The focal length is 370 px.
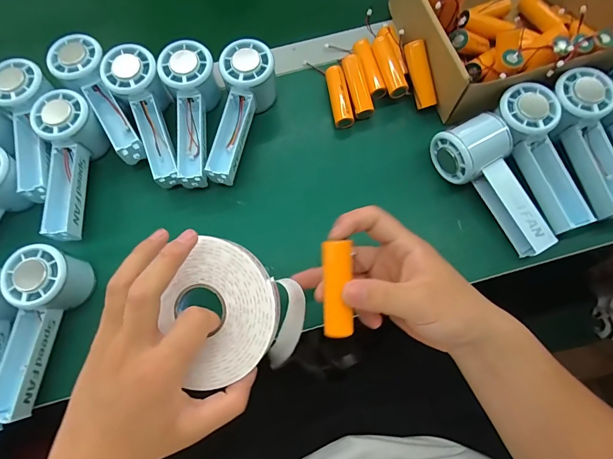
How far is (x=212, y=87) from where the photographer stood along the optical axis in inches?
16.22

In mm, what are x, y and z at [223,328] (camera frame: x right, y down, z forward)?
(-65, 78, 283)

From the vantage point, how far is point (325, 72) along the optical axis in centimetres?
43.1

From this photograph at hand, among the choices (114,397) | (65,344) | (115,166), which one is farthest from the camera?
(115,166)

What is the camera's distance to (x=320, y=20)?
1076 millimetres

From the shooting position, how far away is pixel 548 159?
37.6 cm

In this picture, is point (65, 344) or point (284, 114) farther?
point (284, 114)

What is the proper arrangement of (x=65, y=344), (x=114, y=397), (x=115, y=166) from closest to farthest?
(x=114, y=397) < (x=65, y=344) < (x=115, y=166)

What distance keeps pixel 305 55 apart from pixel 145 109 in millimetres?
204

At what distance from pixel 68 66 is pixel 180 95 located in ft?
0.39

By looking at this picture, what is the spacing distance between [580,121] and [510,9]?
0.577 feet

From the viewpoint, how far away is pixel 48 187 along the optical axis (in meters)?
0.37

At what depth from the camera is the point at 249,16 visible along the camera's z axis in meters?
1.13

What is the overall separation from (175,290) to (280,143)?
8.53 inches

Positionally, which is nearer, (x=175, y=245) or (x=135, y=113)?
(x=175, y=245)

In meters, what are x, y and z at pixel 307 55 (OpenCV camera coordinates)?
(0.001, -0.217, 0.455)

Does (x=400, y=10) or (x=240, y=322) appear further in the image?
(x=400, y=10)

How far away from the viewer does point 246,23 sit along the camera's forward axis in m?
1.15

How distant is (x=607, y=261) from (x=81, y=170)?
1331mm

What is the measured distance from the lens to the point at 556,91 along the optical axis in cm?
37.0

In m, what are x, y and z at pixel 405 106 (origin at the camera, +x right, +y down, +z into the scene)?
(0.113, -0.142, 0.424)

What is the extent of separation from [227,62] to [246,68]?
0.075 ft

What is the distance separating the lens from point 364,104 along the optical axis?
1.355ft
